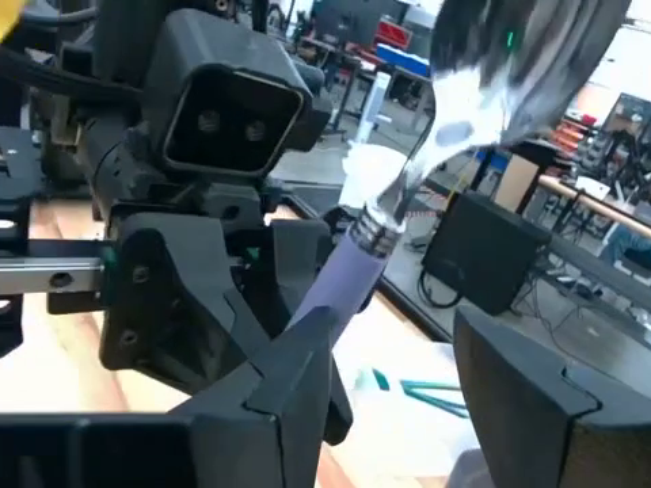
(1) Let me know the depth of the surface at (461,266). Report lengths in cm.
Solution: roughly 252.9 centimetres
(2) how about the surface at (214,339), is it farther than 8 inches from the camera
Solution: no
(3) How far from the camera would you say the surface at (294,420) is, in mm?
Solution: roughly 68 millimetres
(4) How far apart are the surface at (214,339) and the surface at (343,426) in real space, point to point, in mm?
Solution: roughly 45 millimetres
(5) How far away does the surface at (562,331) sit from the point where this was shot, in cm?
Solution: roughly 270.0 centimetres
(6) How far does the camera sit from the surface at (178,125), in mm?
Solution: roughly 155 millimetres
